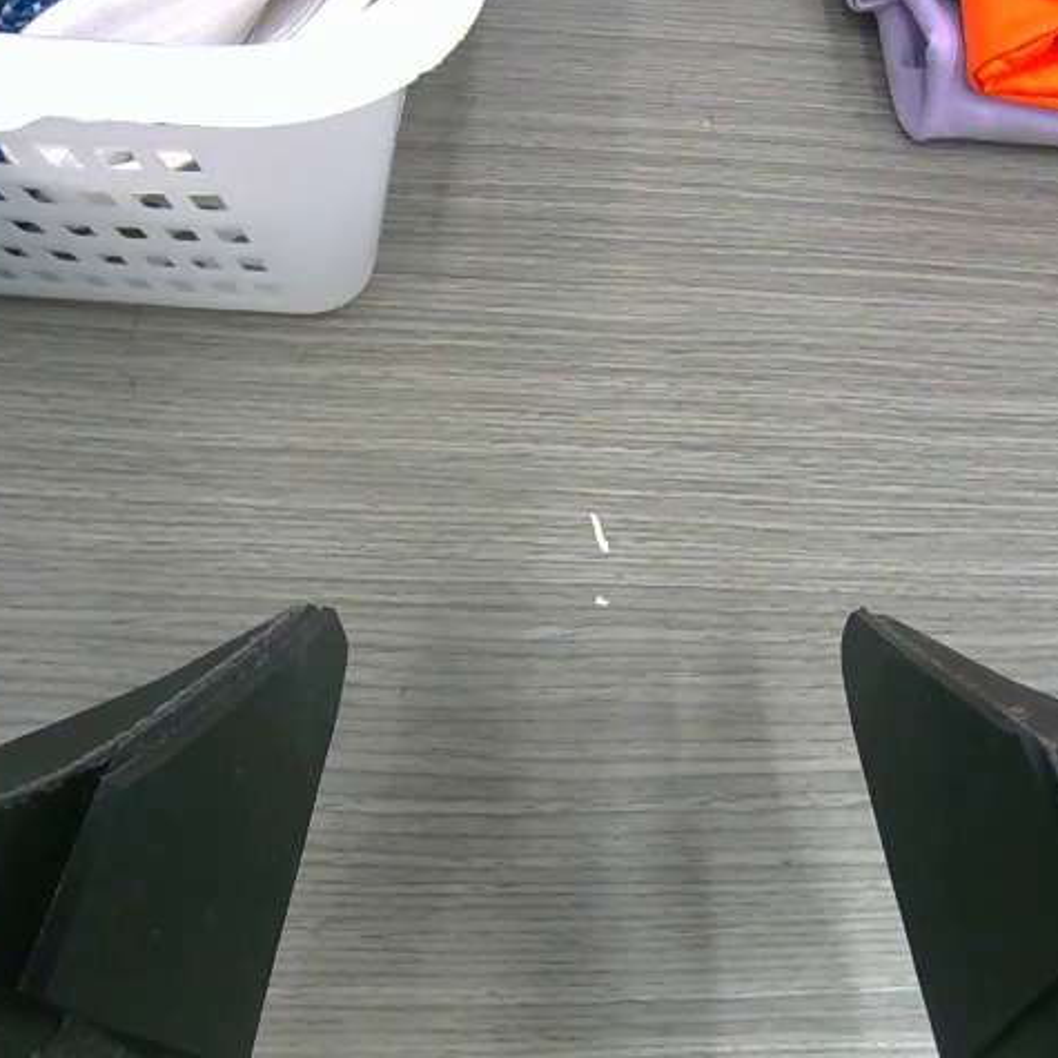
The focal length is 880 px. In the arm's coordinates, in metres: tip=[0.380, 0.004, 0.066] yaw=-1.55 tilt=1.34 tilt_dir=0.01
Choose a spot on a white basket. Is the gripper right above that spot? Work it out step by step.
White basket: pixel (72, 168)
Where the gripper would land: (580, 712)
Gap right in the image ≈ -0.098 m
Gap up in the image ≈ 0.080 m
Image right, in the arm's axes = (cos(yaw), sin(yaw)) = (cos(-1.55), sin(-1.55)) = (0.021, -1.000)
Image up, in the arm's axes = (-sin(yaw), cos(yaw)) = (1.000, 0.021)
Move = gap right × image right + gap up × image up = -0.098 × (0.021, -1.000) + 0.080 × (1.000, 0.021) = (0.078, 0.100) m
Goal = tip + move = (0.380, 0.004) + (0.078, 0.100) = (0.458, 0.104) m
Distance to move = √(0.078² + 0.100²) = 0.127 m
Lined up (within 0.02 m)? 0.127 ≥ 0.02, so no
